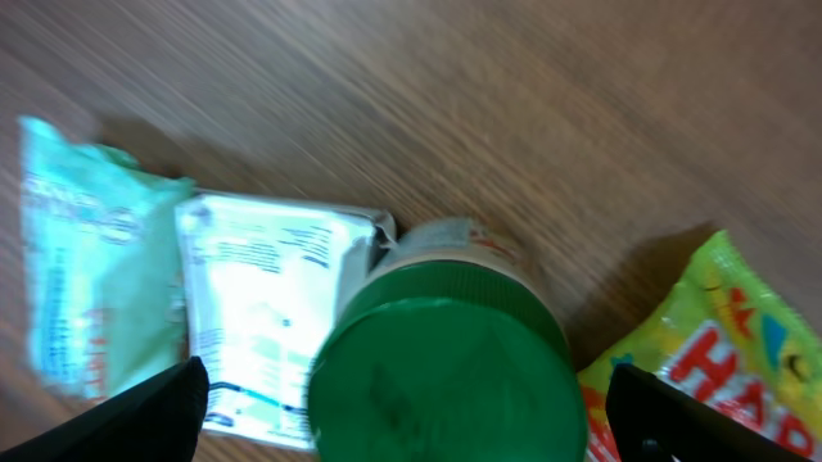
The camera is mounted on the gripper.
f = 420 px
left/right shift for the green-lidded jar near (443, 385) = right: 8 millimetres
left/right shift for the white printed packet near (280, 256) = left: 48 millimetres
forward distance from the fingertips along the gripper's axis to the white printed packet near (280, 256) = 66 millimetres
